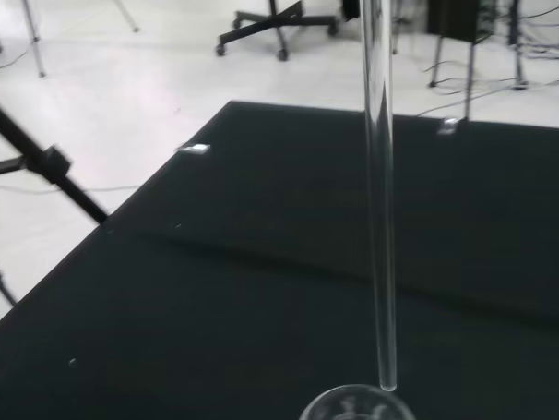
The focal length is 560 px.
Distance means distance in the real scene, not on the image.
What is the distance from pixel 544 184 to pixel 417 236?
168 mm

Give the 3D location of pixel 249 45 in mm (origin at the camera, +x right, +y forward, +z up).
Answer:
(-155, 2936, 851)

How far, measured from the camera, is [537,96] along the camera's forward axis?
87.34 inches

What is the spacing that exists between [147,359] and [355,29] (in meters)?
2.699

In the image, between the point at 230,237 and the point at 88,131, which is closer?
the point at 230,237

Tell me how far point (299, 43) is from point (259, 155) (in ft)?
7.417

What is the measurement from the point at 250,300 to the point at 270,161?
9.85 inches

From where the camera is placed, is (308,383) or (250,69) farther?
(250,69)

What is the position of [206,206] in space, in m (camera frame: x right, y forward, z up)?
(-0.088, 0.676, 0.004)

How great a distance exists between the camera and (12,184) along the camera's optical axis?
2167 millimetres

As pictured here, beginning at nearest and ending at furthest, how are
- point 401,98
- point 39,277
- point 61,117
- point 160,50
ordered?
point 39,277 < point 401,98 < point 61,117 < point 160,50

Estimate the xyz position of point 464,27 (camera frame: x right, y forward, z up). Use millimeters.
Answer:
(794, 2437, 786)

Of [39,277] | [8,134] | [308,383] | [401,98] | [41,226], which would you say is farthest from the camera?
[401,98]

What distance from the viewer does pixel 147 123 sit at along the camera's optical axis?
2.400 m

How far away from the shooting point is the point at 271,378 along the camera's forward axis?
18.36 inches

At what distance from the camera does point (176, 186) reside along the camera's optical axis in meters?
0.719

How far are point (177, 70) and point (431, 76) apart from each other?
121.8 centimetres

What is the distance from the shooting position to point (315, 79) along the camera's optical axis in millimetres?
2524

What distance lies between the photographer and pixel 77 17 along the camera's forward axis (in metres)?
3.657

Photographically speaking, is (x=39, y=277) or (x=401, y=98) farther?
(x=401, y=98)

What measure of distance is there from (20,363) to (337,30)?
264.3cm

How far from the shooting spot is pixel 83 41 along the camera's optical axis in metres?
3.306

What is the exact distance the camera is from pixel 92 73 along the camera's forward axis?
9.528 feet
